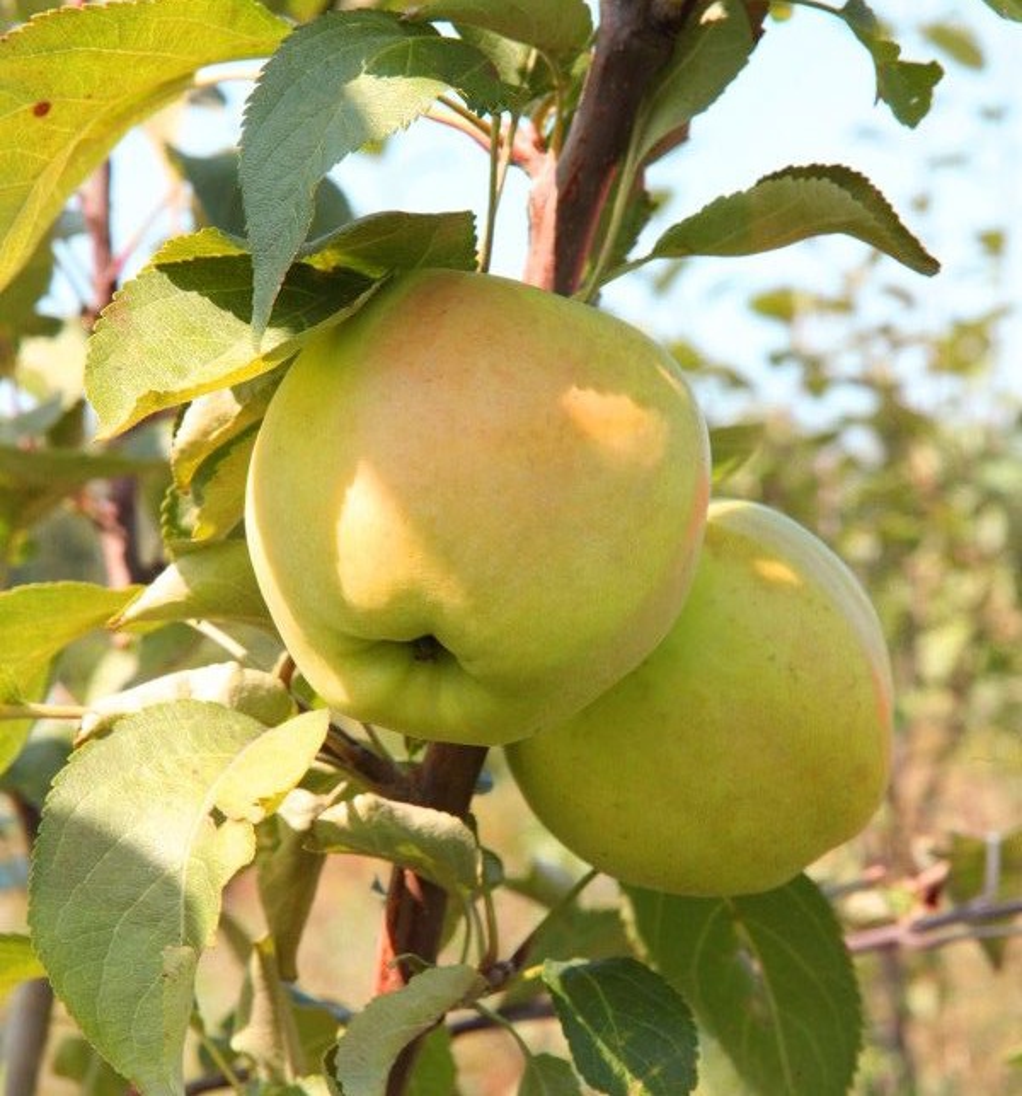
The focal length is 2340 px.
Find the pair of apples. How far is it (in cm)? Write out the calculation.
Location: (568, 583)
Endpoints: (302, 353), (859, 829)
Span in the image = sqrt((859 - 302)^2 + (829 - 353)^2) = 733 px
Physical span: about 12.4 cm
Distance = focal length * physical span / span in the image = 2340 * 12.4 / 733 = 39.6 cm
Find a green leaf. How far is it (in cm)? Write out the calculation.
Location: (336, 116)
Endpoints: (247, 222), (421, 24)
Span in the image = sqrt((421 - 247)^2 + (222 - 24)^2) = 264 px
Physical span: about 4.3 cm
Distance = focal length * physical span / span in the image = 2340 * 4.3 / 264 = 38.1 cm
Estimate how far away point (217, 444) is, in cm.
43.9
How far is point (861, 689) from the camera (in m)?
0.460
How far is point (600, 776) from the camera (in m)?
0.447
